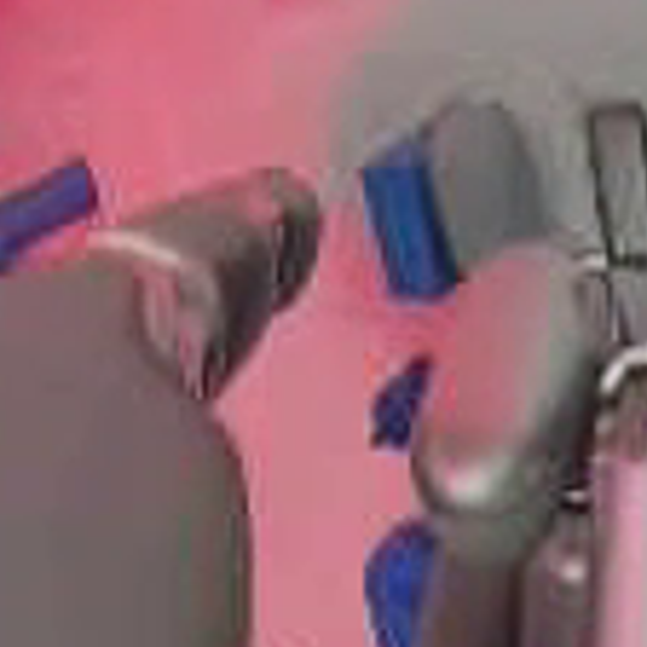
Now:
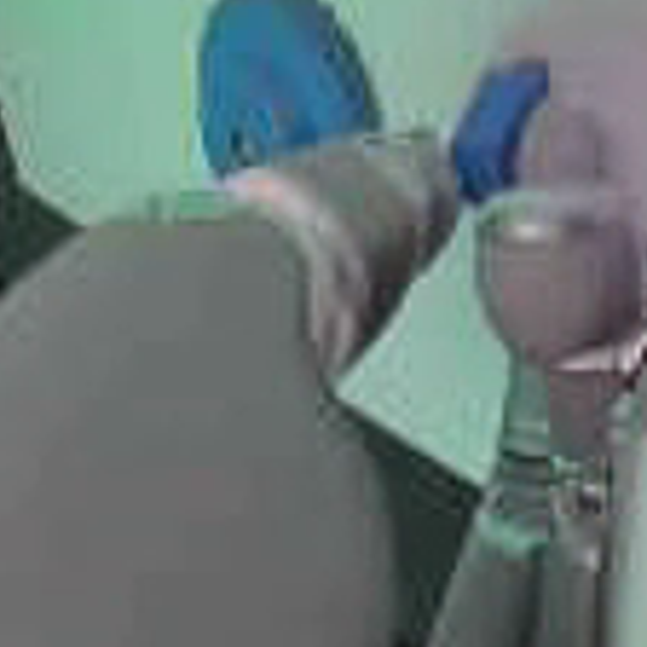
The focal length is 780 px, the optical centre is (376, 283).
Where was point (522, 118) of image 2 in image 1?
out of view
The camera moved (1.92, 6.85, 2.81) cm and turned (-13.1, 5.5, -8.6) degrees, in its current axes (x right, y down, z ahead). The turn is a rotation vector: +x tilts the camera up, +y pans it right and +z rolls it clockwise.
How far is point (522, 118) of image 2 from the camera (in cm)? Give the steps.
Same point in image 1: out of view, so can't triangulate
Estimated depth ≈ 14.2 cm
